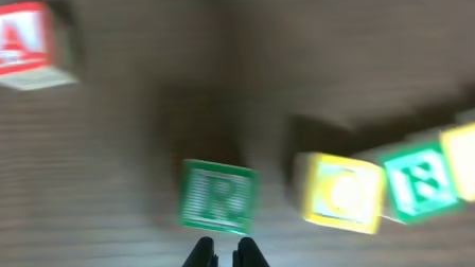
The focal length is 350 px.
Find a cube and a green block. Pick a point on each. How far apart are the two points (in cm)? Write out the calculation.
Cube: pixel (341, 181), depth ≈ 14.7 cm
Green block: pixel (424, 198), depth ≈ 14.7 cm
Gap across the image ≈ 3.7 cm
Depth gap = 14.7 - 14.7 = 0.0 cm
Straight-line distance = sqrt(gap across the image^2 + depth gap^2) = sqrt(3.7^2 + 0.0^2) = 3.7 cm
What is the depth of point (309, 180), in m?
0.15
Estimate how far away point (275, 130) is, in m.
0.18
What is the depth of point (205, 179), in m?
0.14
